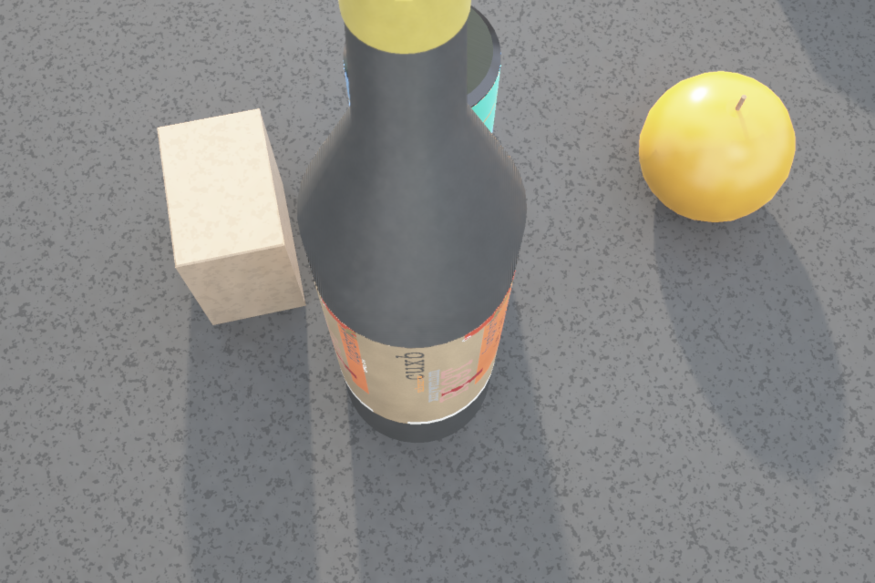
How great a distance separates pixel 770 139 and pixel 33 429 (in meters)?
0.40

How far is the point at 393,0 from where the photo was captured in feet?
0.58

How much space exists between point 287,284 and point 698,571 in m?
0.25

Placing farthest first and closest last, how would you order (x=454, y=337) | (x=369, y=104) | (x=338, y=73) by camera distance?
1. (x=338, y=73)
2. (x=454, y=337)
3. (x=369, y=104)

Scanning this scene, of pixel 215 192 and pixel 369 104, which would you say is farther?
pixel 215 192

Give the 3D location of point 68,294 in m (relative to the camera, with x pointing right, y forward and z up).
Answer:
(-0.200, 0.476, -0.002)

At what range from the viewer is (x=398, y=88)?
0.676ft

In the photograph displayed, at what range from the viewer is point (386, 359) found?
32.4cm

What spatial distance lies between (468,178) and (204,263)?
193 mm

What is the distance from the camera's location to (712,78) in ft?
1.49

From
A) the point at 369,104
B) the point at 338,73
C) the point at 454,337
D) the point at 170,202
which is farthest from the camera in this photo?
the point at 338,73

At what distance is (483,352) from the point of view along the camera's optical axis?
1.146 feet

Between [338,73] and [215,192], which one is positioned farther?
[338,73]

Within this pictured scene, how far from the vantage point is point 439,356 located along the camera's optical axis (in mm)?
321

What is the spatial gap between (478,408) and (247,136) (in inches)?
7.03

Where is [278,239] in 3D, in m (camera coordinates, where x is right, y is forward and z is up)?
(-0.073, 0.405, 0.024)

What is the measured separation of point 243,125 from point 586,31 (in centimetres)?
23.7

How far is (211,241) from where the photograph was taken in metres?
0.40

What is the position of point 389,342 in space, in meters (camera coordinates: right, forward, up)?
(-0.017, 0.305, -0.018)

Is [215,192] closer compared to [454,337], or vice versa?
[454,337]

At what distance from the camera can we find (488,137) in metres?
0.26

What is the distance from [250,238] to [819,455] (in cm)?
30.4

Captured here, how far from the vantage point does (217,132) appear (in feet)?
1.40
